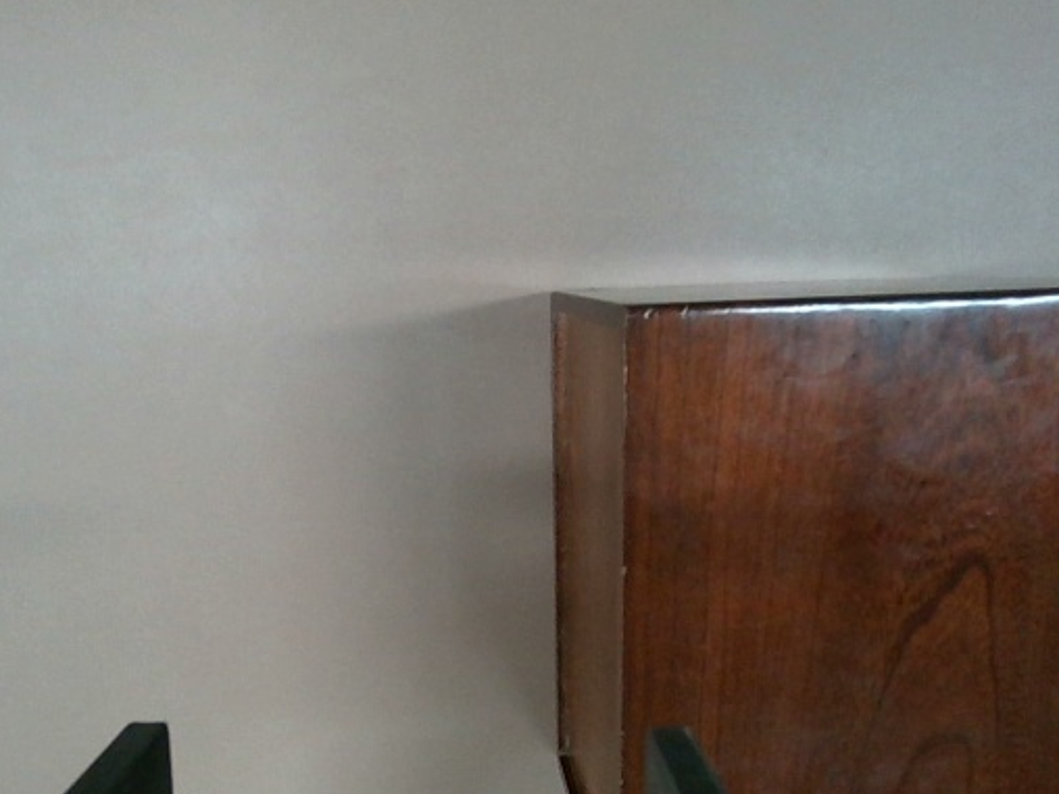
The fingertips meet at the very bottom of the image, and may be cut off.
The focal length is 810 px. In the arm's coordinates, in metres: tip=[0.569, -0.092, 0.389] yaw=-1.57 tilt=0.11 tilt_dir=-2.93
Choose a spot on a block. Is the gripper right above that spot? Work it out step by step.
Block: at (839, 494)
Spot straight below the gripper: (429, 440)
Offset right in the picture ≈ 0.179 m
Offset up in the picture ≈ 0.008 m (measured parallel to the ground, though from here the point appears below the landing spot)
Picture right, in the arm's axes = (cos(yaw), sin(yaw)) = (cos(-1.57), sin(-1.57)) = (0.001, -1.000)
Picture up, in the arm's axes = (-sin(yaw), cos(yaw)) = (1.000, 0.001)
Move = offset right × picture right + offset up × picture up = 0.179 × (0.001, -1.000) + 0.008 × (1.000, 0.001) = (0.008, -0.179) m
New position = tip + move = (0.569, -0.092) + (0.008, -0.179) = (0.577, -0.271) m
Distance to move = √(0.008² + (-0.179)²) = 0.179 m
Lined up (within 0.02 m)? 0.179 ≥ 0.02, so no
